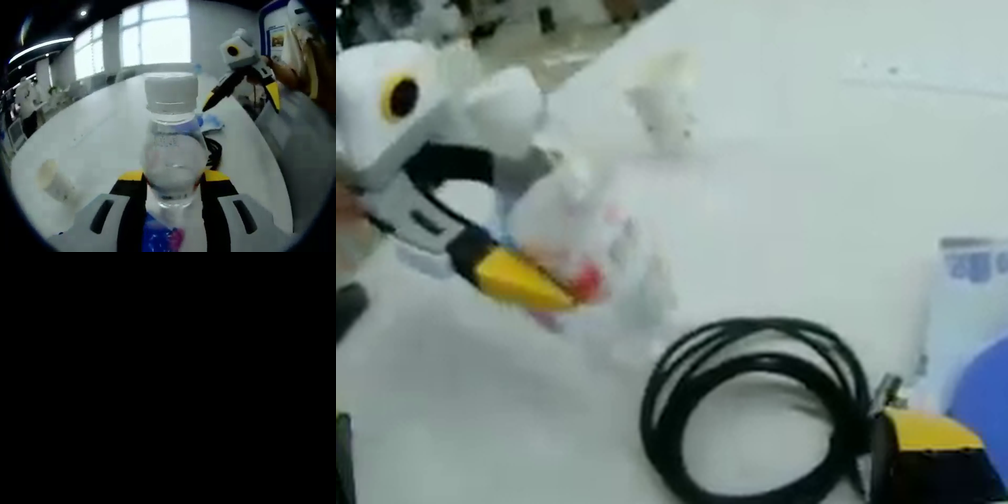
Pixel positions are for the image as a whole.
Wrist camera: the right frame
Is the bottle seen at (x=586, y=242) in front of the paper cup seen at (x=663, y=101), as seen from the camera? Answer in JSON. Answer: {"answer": true}
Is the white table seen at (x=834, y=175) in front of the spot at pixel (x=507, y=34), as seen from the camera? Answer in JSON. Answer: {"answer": true}
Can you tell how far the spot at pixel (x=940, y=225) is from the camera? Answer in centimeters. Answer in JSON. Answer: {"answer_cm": 25}
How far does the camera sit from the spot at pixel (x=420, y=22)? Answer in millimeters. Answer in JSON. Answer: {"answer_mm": 4120}
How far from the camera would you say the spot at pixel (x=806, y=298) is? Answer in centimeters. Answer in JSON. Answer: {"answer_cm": 26}
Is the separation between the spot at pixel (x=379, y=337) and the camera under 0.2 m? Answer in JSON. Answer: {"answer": false}
